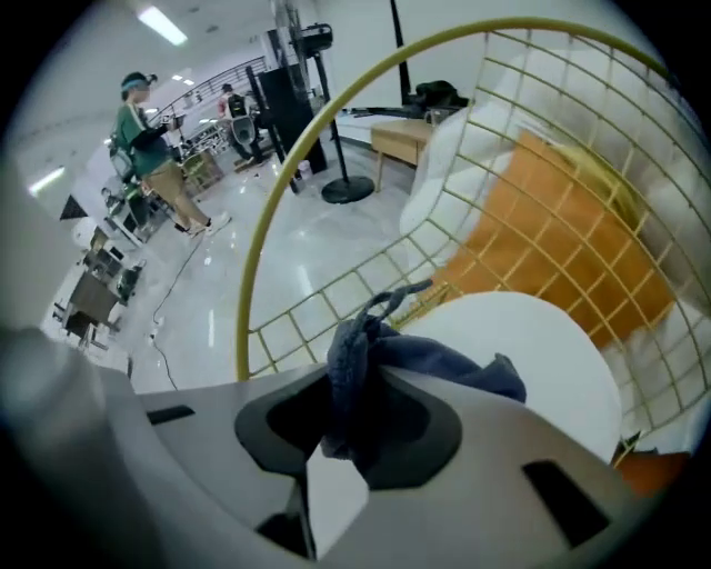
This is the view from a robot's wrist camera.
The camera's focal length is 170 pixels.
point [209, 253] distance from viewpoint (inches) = 42
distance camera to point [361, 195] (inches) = 42
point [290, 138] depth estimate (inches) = 43
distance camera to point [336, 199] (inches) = 43
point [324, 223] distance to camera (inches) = 39
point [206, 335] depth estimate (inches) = 27
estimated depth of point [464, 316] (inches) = 6
